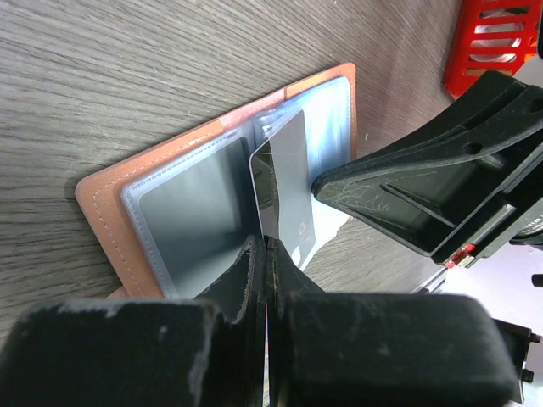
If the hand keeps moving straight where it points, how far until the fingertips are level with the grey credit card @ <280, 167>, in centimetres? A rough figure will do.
3 cm
